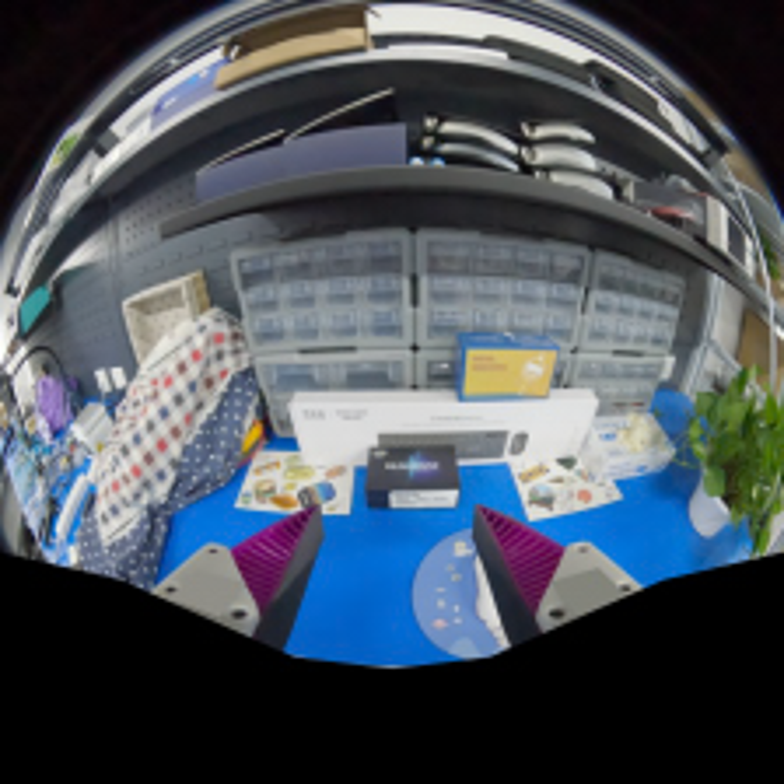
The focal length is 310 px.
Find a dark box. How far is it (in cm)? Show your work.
Position in the image: (397, 477)
Opposite edges: (369, 476), (456, 476)
Span in pixels = 456 - 369 = 87 px
Real span ~ 13.4 cm
Depth = focal length * real span / span in pixels = 310 * 13.4 / 87 = 47.7 cm
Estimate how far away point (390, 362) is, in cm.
49.6
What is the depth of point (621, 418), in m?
0.499
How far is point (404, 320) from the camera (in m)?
0.457
